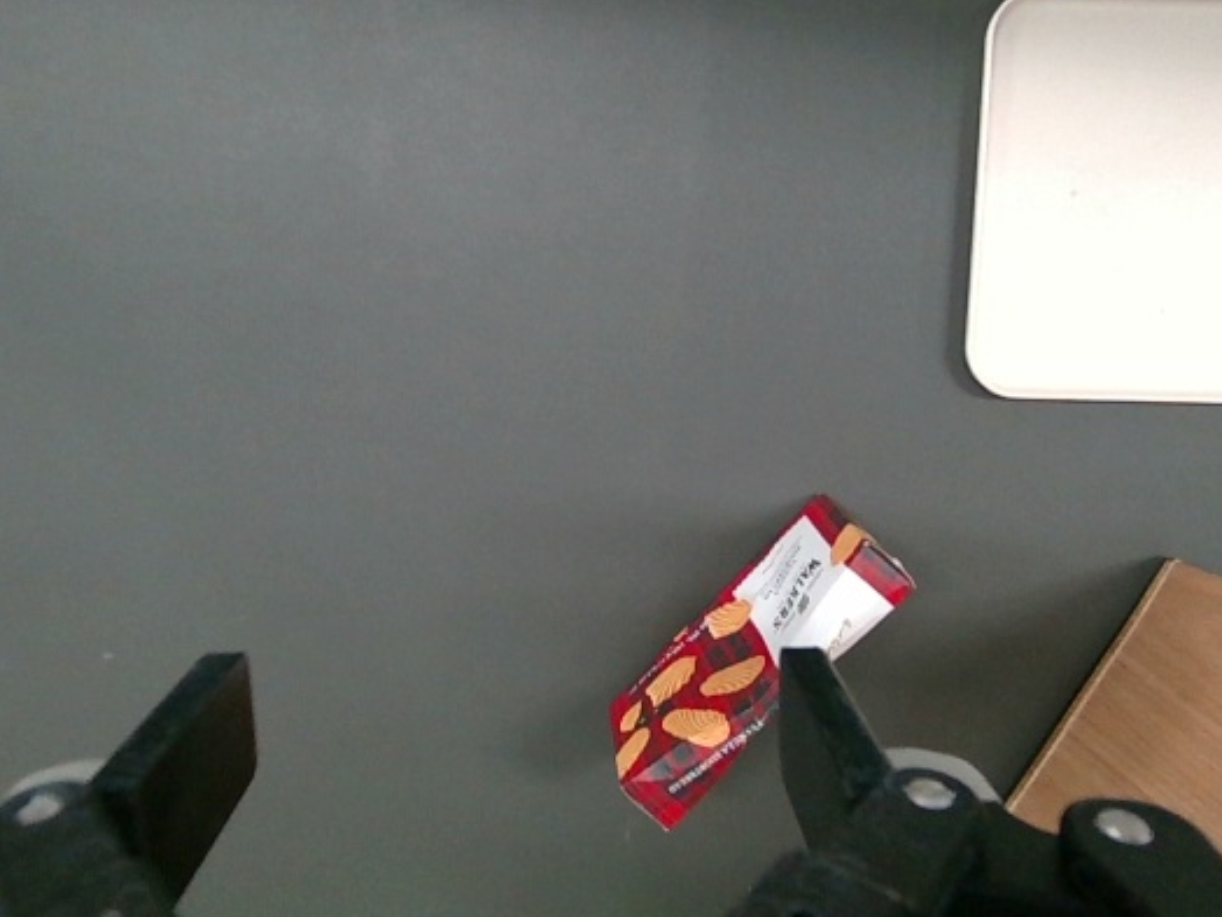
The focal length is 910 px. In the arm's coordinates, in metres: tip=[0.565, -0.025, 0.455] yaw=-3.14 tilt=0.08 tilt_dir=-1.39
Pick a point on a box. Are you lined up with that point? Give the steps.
Box: at (761, 663)
Spot straight below the gripper: (565, 390)
Gap right in the image ≈ 0.120 m
Gap up in the image ≈ -0.159 m
Image right, in the arm's axes = (cos(yaw), sin(yaw)) = (cos(-3.14), sin(-3.14)) = (-1.000, -0.002)
Image up, in the arm's axes = (-sin(yaw), cos(yaw)) = (0.002, -1.000)
Move = gap right × image right + gap up × image up = 0.120 × (-1.000, -0.002) + (-0.159) × (0.002, -1.000) = (-0.120, 0.159) m
Target = tip + move = (0.565, -0.025) + (-0.120, 0.159) = (0.445, 0.134) m
Distance to move = √((-0.120)² + 0.159²) = 0.199 m
Lined up (within 0.02 m)? 0.199 ≥ 0.02, so no
